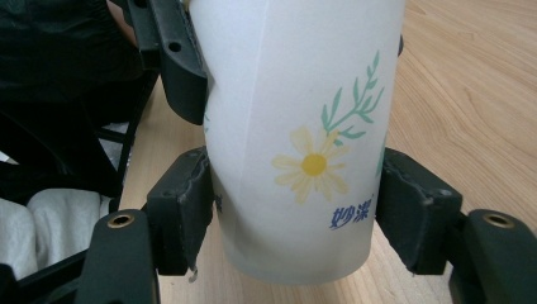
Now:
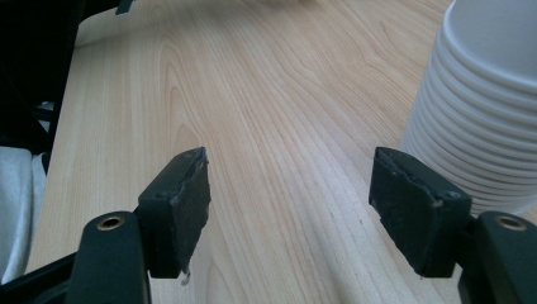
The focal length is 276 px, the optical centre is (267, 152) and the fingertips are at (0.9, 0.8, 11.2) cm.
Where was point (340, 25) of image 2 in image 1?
[415, 90]
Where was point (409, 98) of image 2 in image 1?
[510, 193]
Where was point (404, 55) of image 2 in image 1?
[498, 133]
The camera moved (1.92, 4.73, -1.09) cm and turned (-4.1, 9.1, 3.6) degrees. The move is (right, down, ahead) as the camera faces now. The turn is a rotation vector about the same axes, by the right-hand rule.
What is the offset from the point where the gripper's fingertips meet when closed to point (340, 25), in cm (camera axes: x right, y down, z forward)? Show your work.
Match in image 1: (415, 90)
Lens distortion: small
Without the rotation = (415, 90) rotated by (4.1, -9.1, -3.6) degrees = (360, 66)
Shift in y = 66 − 25 = 41 px
Pixels from centre = 66 − 152 = -86 px
Depth = (focal length × move down − pixels from centre × move ahead) / shift = (276 × 4.73 − (-86) × (-1.09)) / 41 = (1305.48 − 93.74) / 41 = 1211.74 / 41 = 29.6 cm
Right of the camera = (x − centre x) × depth / focal length = (340 − 267) × 29.6 / 276 = 7.8 cm
Down from the camera = (y − centre y) × depth / focal length = (25 − 152) × 29.6 / 276 = -13.6 cm
From the fingertips = (right, down, depth) − fingertips = (7.8, -13.6, 29.6) − (0.9, 0.8, 11.2) = (6.9, -14.4, 18.4) cm
Would closing now pinch that exact spot? no
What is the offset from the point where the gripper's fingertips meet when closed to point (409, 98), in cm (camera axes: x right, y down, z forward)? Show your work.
Match in image 1: (510, 193)
Lens distortion: small
Without the rotation = (510, 193) rotated by (4.1, -9.1, -3.6) degrees = (441, 157)
Shift in y = 157 − 98 = 59 px
Pixels from centre = 157 − 152 = 5 px
Depth = (focal length × move down − pixels from centre × move ahead) / shift = (276 × 4.73 − 5 × (-1.09)) / 59 = (1305.48 − (-5.45)) / 59 = 1310.93 / 59 = 22.2 cm
Right of the camera ≈ 11.6 cm
Down from the camera ≈ -4.5 cm
From the fingertips = (right, down, depth) − fingertips = (11.6, -4.5, 22.2) − (0.9, 0.8, 11.2) = (10.7, -5.3, 11.0) cm
Would closing now pinch that exact spot? no
